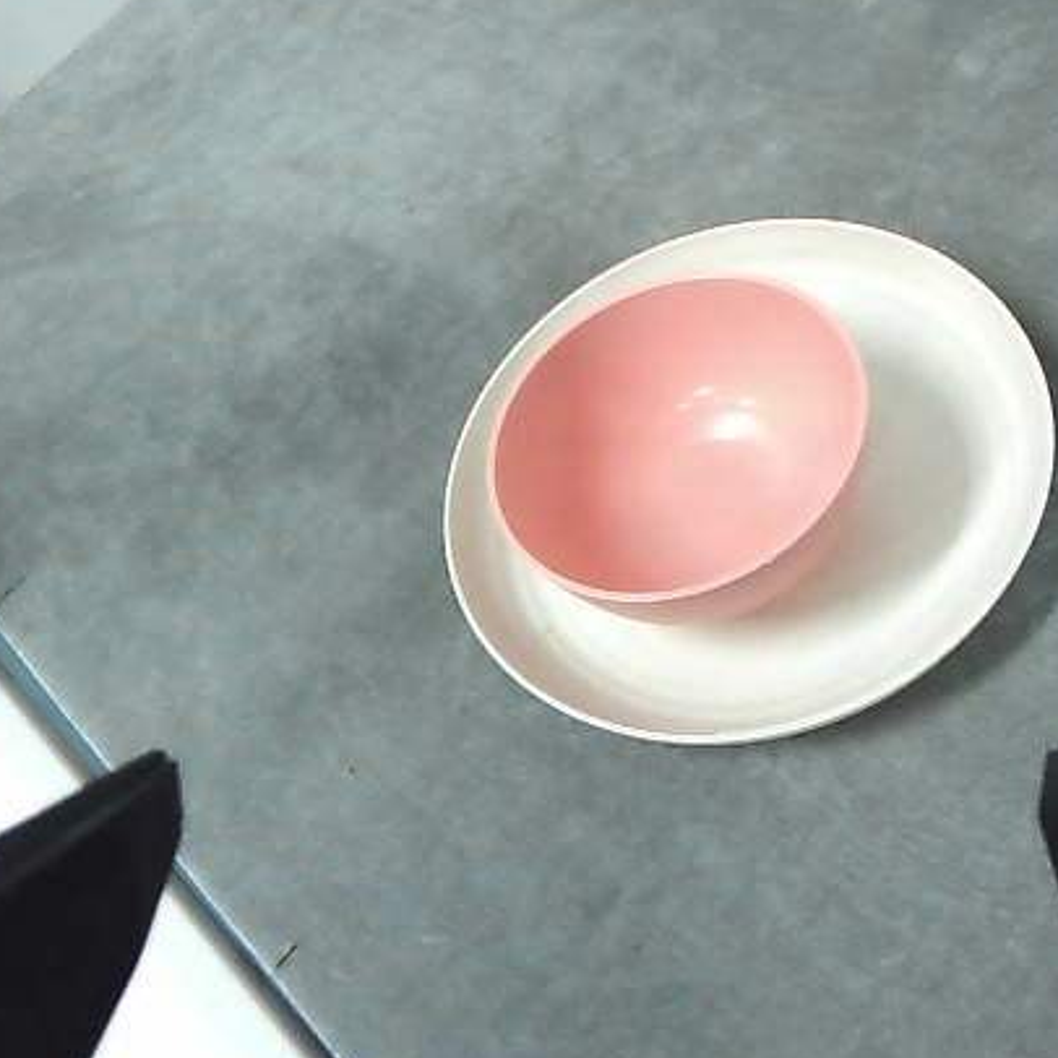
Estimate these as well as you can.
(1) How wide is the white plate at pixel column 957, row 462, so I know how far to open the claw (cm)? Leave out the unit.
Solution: 20.2
